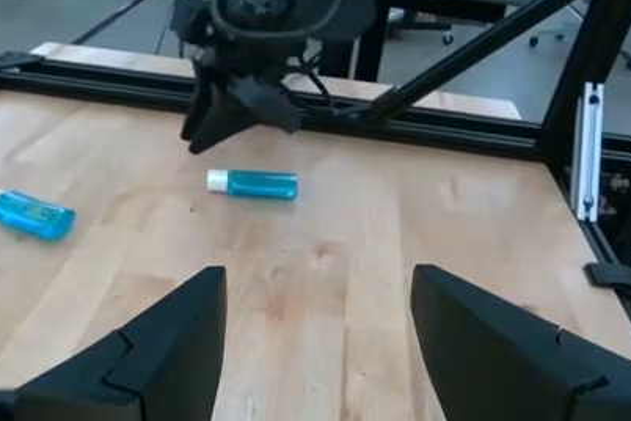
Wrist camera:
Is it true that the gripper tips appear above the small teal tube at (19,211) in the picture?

No.

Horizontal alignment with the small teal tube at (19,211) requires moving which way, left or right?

Left.

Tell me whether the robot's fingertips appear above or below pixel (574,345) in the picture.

Above.

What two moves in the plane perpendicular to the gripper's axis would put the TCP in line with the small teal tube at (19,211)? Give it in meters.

Left: 0.231 m, down: 0.111 m.

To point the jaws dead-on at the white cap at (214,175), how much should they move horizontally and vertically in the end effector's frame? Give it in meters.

Left: 0.068 m, down: 0.104 m.

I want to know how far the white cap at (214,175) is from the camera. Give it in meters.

About 0.519 m.

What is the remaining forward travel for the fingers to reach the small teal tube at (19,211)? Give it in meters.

About 0.315 m.

